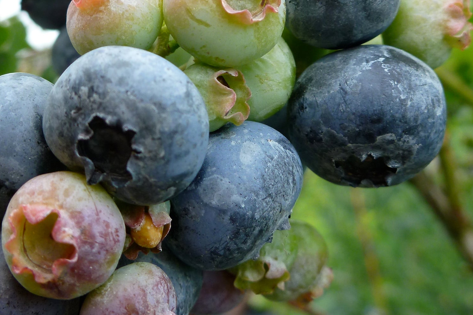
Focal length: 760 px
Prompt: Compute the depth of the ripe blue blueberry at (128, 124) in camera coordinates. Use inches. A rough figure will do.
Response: Around 3 in

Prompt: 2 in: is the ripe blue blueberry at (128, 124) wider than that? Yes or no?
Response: No

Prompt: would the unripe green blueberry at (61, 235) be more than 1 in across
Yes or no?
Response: No

